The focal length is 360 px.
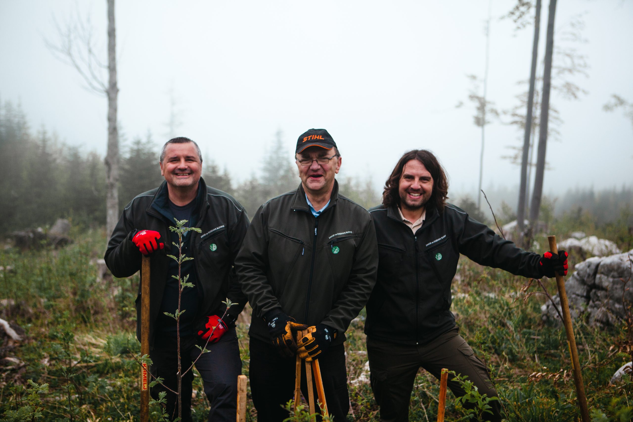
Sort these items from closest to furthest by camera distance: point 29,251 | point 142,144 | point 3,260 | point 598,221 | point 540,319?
point 540,319
point 3,260
point 29,251
point 598,221
point 142,144

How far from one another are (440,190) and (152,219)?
91.3 inches

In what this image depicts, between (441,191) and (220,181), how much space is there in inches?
682

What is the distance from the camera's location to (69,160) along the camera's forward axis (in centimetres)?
2388

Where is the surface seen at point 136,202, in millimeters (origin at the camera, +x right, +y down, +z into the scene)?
(-1450, -66, 2926)

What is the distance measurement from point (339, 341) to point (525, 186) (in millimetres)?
12168

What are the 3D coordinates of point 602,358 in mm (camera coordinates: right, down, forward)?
(2932, 1513, 3721)

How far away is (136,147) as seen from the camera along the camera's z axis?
59.4 feet

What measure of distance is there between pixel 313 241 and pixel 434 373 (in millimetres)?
1396

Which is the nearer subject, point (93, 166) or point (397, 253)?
point (397, 253)

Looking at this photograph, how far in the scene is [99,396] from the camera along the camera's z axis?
342cm

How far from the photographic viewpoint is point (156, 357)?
2.78 meters

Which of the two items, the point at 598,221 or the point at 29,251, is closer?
the point at 29,251

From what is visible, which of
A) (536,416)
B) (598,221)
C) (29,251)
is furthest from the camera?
(598,221)

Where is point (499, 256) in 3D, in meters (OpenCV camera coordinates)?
(1.41, 0.35, 2.80)

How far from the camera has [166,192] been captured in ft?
9.65

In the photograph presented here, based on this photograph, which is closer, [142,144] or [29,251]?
[29,251]

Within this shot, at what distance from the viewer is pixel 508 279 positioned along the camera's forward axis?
247 inches

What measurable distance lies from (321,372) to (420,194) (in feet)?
4.97

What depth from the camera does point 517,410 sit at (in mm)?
2598

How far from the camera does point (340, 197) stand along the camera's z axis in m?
2.79

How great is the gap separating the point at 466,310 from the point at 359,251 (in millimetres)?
3166

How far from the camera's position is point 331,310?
2479mm
